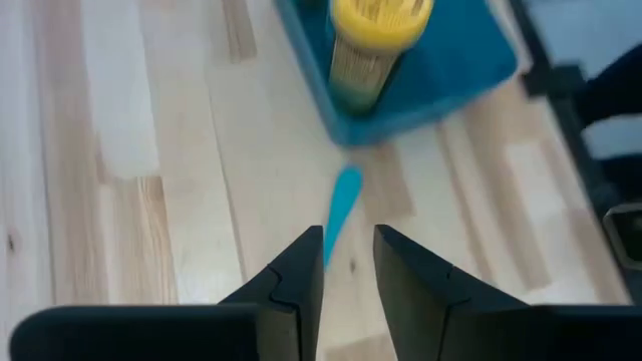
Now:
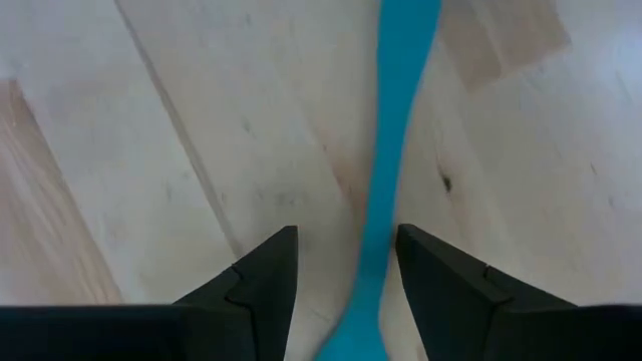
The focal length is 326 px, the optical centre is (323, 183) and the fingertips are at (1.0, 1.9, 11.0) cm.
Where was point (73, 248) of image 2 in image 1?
[162, 265]
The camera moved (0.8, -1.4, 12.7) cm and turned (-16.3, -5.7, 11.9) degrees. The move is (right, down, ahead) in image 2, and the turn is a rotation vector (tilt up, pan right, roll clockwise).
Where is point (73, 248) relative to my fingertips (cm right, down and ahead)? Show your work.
Match in image 1: (162, 265)
Lens distortion: small
With the camera's turn undone = (162, 265) rotated by (16.3, 5.7, -11.9) degrees = (215, 195)
Parallax in x = 215 - 73 = 142 px
Pixels from centre = 215 - 323 = -108 px
Depth = (focal length · move right - pixels from centre · move ahead) / parallax = (326 · 0.8 - (-108) · 12.7) / 142 = (260.8 - (-1371.6)) / 142 = 1632.4 / 142 = 11.5 cm
Right of the camera = (x - centre x) · depth / focal length = (73 - 323) · 11.5 / 326 = -8.8 cm
Down from the camera = (y - centre y) · depth / focal length = (248 - 183) · 11.5 / 326 = 2.3 cm
Offset = (right, down, depth) - fingertips = (-8.8, 2.3, 11.5) - (1.0, 1.9, 11.0) = (-9.8, 0.4, 0.5) cm
Between the fingers? no
